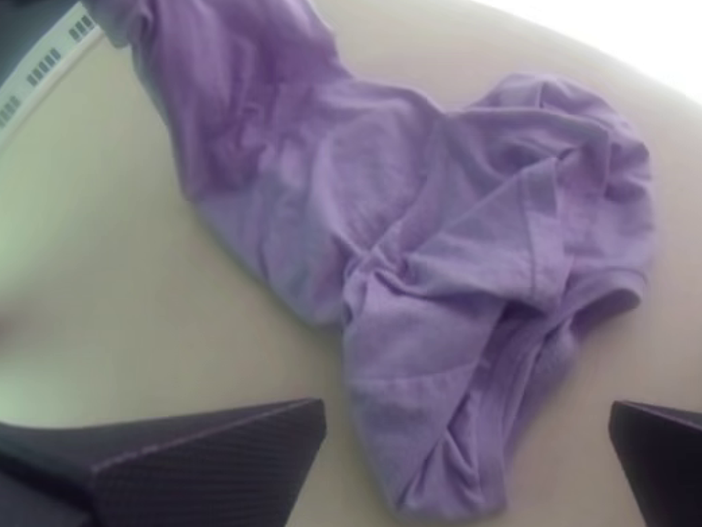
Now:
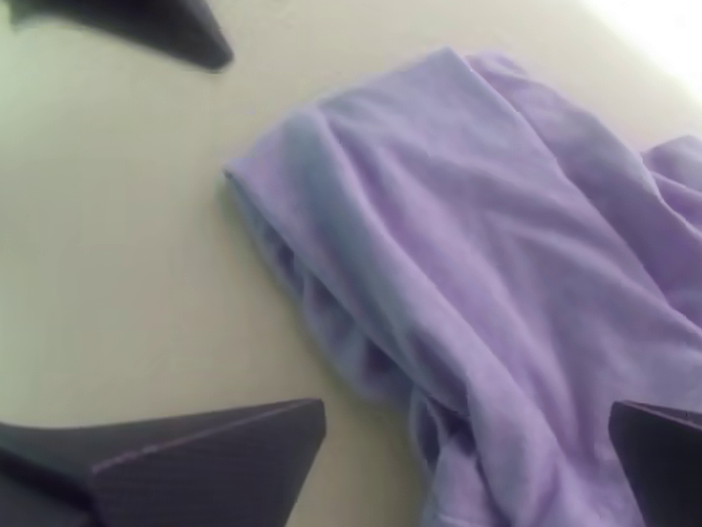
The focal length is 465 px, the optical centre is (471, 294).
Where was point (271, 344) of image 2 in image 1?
[258, 312]
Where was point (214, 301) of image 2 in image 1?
[219, 299]
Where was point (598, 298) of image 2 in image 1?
[447, 209]
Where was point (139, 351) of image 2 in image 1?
[179, 348]
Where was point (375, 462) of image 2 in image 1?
[336, 366]
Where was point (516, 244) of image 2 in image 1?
[385, 194]
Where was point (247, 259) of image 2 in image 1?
[233, 266]
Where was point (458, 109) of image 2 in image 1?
[337, 121]
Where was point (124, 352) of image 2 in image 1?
[170, 353]
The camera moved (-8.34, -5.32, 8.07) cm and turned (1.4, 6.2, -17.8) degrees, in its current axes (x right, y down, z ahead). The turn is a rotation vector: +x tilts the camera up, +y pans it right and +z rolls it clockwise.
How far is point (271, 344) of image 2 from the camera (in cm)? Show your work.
Match in image 1: (258, 312)
Lens distortion: too large to triangulate
Depth ~ 19.7 cm
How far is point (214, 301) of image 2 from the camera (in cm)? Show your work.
Match in image 1: (219, 299)
Lens distortion: too large to triangulate
Depth ~ 19.8 cm
